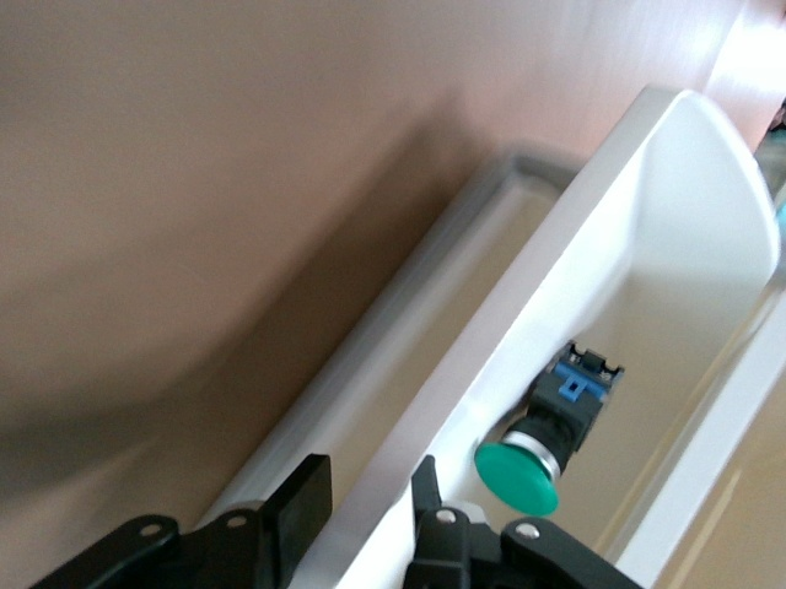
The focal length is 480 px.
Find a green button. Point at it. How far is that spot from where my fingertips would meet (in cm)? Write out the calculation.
Where the fingertips would meet: at (366, 479), depth ≈ 16.4 cm
Green button: at (513, 475), depth ≈ 21.4 cm
Ahead = object depth - fingertip depth = 21.4 - 16.4 = 5.0 cm
Right of the fingertips ≈ 6.3 cm
Down from the fingertips ≈ 1.7 cm
Distance = √(ahead² + right² + down²) = √(5.0² + 6.3² + 1.7²) = 8.2 cm
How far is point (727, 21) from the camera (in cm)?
46.0
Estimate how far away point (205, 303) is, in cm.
16.7
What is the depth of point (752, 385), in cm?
17.7
